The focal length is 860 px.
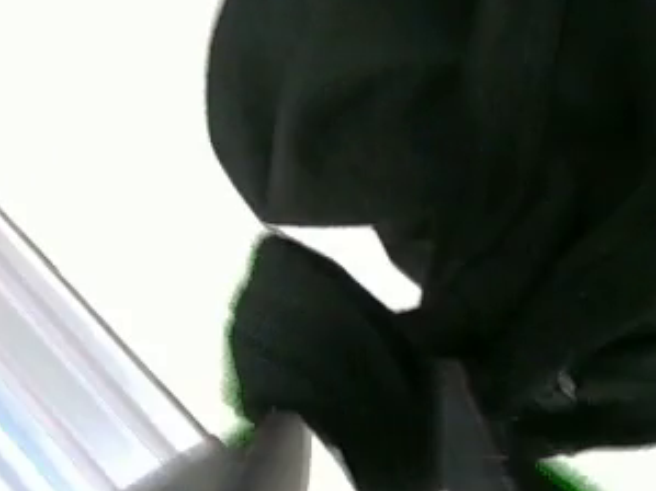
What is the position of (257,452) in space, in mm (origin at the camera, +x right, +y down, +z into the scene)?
(-11, 34, 138)

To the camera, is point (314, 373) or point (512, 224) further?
point (512, 224)

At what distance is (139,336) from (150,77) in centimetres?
8.4

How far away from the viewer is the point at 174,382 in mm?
282

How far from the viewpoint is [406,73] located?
0.593 feet

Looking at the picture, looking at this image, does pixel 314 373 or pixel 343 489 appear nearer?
pixel 314 373

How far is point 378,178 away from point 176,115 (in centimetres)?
10.2

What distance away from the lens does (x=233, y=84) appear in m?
0.215

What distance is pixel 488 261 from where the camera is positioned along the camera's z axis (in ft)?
0.559

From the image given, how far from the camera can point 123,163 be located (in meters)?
0.286

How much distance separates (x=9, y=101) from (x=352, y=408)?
0.707ft

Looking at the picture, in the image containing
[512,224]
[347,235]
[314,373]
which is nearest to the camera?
[314,373]

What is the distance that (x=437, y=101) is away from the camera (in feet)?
0.595

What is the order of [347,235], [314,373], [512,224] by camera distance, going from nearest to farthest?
[314,373] → [512,224] → [347,235]

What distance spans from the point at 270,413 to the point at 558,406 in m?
0.091

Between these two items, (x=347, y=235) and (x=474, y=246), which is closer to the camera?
(x=474, y=246)

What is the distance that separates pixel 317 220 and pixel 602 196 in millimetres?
73

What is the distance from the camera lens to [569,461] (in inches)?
3.77

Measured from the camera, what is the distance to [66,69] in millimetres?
294

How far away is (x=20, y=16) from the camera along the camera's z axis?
303 millimetres

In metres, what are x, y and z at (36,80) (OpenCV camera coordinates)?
(-0.099, -0.056, 0.302)

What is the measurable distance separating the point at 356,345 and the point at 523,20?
6.5 cm

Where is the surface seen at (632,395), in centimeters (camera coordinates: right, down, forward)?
(7.1, 3.5, 19.3)
